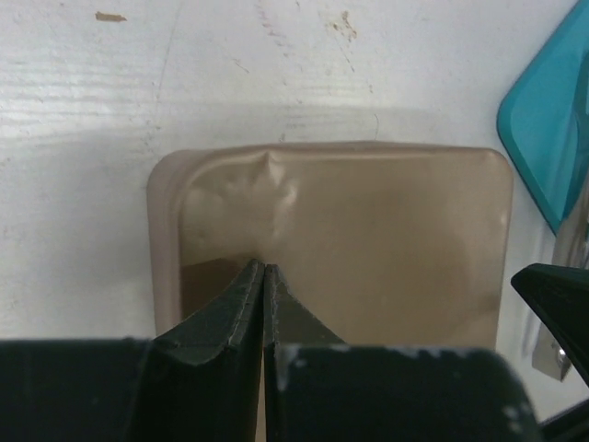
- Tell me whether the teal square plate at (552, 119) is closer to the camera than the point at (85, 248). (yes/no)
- No.
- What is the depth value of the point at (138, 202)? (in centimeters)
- The depth is 19 cm.
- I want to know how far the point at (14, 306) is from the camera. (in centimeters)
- Somewhere near 18 cm.
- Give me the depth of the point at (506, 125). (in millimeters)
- That's 294 mm.
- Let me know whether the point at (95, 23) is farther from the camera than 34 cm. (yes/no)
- No.
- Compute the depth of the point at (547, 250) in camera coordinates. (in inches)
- The camera is 14 in from the point at (547, 250).
